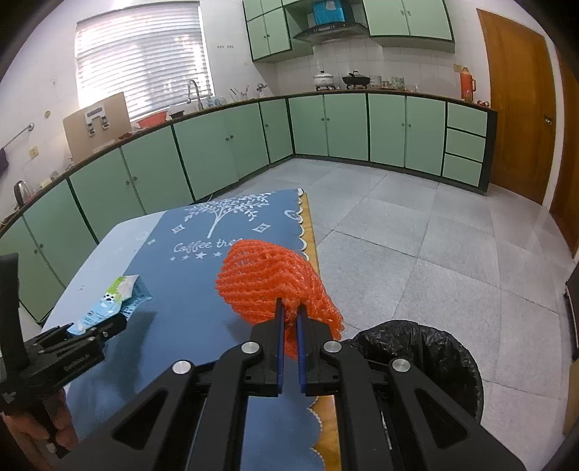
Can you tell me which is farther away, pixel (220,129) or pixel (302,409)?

pixel (220,129)

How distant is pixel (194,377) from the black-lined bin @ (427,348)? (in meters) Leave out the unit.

0.455

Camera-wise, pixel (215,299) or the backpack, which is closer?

No backpack in view

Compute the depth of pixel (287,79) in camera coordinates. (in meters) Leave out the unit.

2.439

